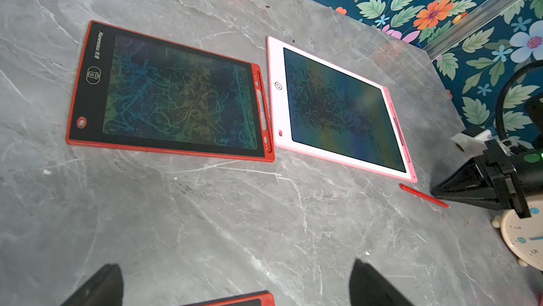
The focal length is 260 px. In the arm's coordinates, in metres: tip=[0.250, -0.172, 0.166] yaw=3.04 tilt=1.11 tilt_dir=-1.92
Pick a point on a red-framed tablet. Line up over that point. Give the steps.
Red-framed tablet: at (165, 96)
Going straight down, the gripper lands at: (159, 295)
Gap right in the image: about -0.028 m, after correcting for the viewing angle (in raw pixels, the point is right of the landing spot)
Gap up in the image: about 0.178 m
Image right, in the arm's axes = (cos(yaw), sin(yaw)) = (cos(3.04), sin(3.04)) = (-0.995, 0.101)
Image up, in the arm's axes = (-sin(yaw), cos(yaw)) = (-0.101, -0.995)
Move = gap right * image right + gap up * image up = -0.028 * (-0.995, 0.101) + 0.178 * (-0.101, -0.995) = (0.010, -0.180) m
New position = tip + move = (0.250, -0.172) + (0.010, -0.180) = (0.260, -0.352) m
Length of the move = sqrt(0.010^2 + (-0.180)^2) = 0.180 m
Lined up before moving (within 0.02 m)? 0.180 >= 0.02, so no
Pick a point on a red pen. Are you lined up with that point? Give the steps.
Red pen: at (408, 189)
Going straight down, the gripper lands at: (159, 295)
Gap right in the image: about 0.364 m
Gap up in the image: about 0.141 m
Image right, in the arm's axes = (cos(yaw), sin(yaw)) = (cos(3.04), sin(3.04)) = (-0.995, 0.101)
Image up, in the arm's axes = (-sin(yaw), cos(yaw)) = (-0.101, -0.995)
Move = gap right * image right + gap up * image up = 0.364 * (-0.995, 0.101) + 0.141 * (-0.101, -0.995) = (-0.376, -0.104) m
New position = tip + move = (0.250, -0.172) + (-0.376, -0.104) = (-0.126, -0.276) m
Length of the move = sqrt((-0.376)^2 + (-0.104)^2) = 0.390 m
Lined up (within 0.02 m)? 0.390 >= 0.02, so no
